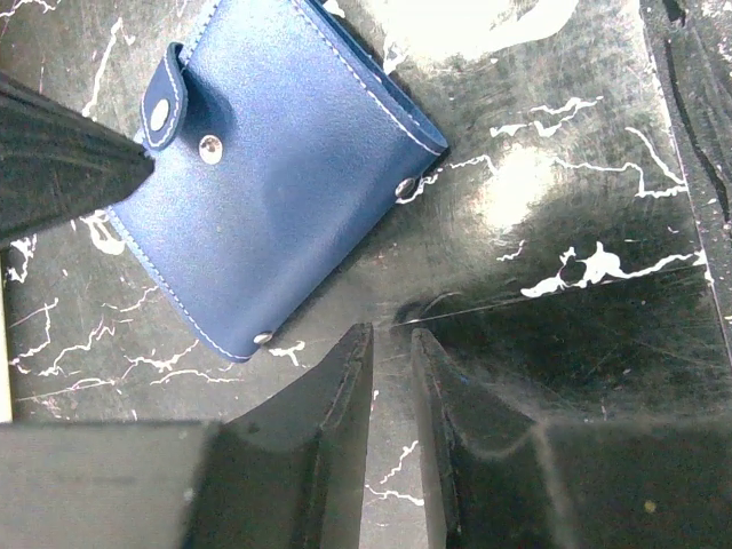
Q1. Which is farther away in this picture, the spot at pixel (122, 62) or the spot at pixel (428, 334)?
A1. The spot at pixel (122, 62)

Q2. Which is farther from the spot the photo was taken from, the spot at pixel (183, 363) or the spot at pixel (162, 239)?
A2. The spot at pixel (183, 363)

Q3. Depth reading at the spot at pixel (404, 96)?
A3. Approximately 134 millimeters

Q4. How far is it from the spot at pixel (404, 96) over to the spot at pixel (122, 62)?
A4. Approximately 118 millimeters

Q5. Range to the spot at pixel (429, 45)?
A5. Approximately 133 millimeters

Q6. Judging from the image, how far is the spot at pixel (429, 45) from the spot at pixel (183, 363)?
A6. Approximately 155 millimeters

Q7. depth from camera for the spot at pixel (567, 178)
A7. Approximately 124 millimeters

